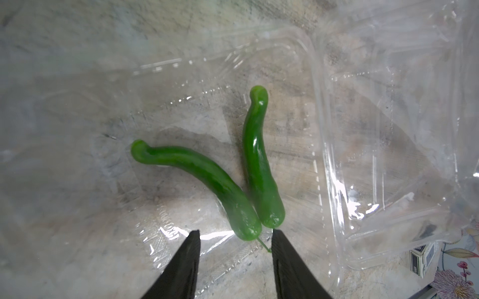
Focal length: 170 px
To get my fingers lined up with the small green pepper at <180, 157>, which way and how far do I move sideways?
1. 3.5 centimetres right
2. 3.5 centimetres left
2. 3.5 centimetres left
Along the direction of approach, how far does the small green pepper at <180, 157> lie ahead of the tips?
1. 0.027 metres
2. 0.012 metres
1. 0.027 metres
